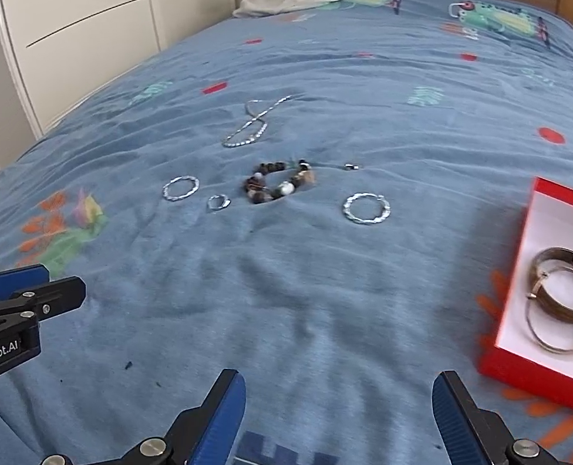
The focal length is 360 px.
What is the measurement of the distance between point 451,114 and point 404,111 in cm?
6.9

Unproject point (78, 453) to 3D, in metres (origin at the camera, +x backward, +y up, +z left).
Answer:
(-0.189, -0.145, 0.154)

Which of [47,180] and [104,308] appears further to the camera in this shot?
[47,180]

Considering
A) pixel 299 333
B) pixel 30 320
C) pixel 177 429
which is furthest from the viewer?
pixel 299 333

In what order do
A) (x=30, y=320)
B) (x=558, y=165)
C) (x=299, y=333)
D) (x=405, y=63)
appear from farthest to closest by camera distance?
(x=405, y=63) → (x=558, y=165) → (x=299, y=333) → (x=30, y=320)

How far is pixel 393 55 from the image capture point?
0.679 m

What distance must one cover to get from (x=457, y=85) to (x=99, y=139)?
2.000 ft

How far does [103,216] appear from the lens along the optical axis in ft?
1.257

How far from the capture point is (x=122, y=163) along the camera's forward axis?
450 mm

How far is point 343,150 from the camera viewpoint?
1.275 feet

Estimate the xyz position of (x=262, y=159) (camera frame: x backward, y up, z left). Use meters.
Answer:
(-0.396, 0.081, 0.027)

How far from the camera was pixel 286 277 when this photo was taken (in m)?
0.273

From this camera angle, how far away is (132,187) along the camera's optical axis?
16.05 inches

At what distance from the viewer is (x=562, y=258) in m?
0.247

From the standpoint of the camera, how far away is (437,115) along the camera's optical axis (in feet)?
1.479

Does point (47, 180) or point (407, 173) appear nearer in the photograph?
point (407, 173)

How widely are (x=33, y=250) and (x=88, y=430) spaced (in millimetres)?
270

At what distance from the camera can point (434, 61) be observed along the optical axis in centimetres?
64.9

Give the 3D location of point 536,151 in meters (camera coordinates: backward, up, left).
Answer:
(-0.374, 0.116, -0.310)

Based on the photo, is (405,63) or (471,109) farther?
(405,63)

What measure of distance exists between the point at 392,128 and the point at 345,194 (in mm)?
148

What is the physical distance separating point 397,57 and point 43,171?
0.703 m

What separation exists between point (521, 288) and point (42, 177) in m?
0.678
